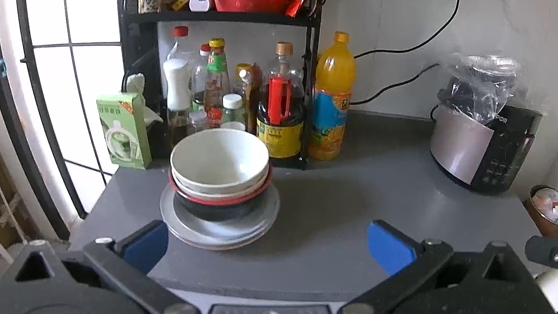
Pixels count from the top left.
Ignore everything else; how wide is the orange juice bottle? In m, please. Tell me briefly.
For the orange juice bottle, the width is 0.075 m.
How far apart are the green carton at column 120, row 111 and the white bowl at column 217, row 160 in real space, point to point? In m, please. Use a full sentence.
The straight-line distance between the green carton at column 120, row 111 and the white bowl at column 217, row 160 is 0.231 m.
